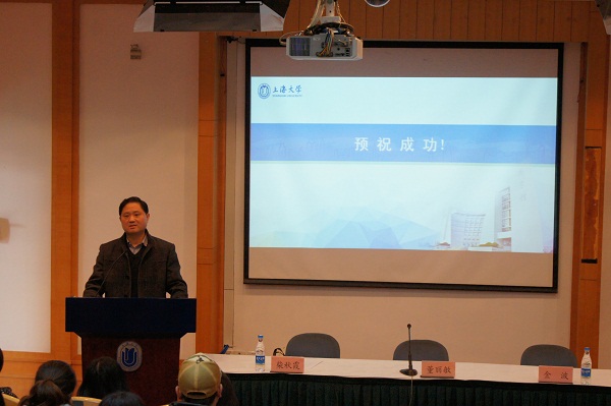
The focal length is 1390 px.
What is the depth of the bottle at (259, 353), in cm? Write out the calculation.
Edge pixels: (260, 334), (260, 372)
True size across the line of sight ≈ 22.9 cm
Apparent size = 372 − 334 = 38 px
Distance = focal length × true size ÷ apparent size = 1390 × 22.9 ÷ 38 = 837.7 cm
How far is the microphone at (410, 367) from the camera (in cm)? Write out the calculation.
Edge pixels: (407, 324), (413, 377)
True size across the line of sight ≈ 32.3 cm
Apparent size = √((413 − 407)² + (377 − 324)²) = 53 px
Distance = focal length × true size ÷ apparent size = 1390 × 32.3 ÷ 53 = 847.1 cm
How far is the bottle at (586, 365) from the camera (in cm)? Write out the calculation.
Edge pixels: (587, 347), (585, 384)
True size across the line of sight ≈ 21.8 cm
Apparent size = √((587 − 585)² + (384 − 347)²) = 37 px
Distance = focal length × true size ÷ apparent size = 1390 × 21.8 ÷ 37 = 819.0 cm
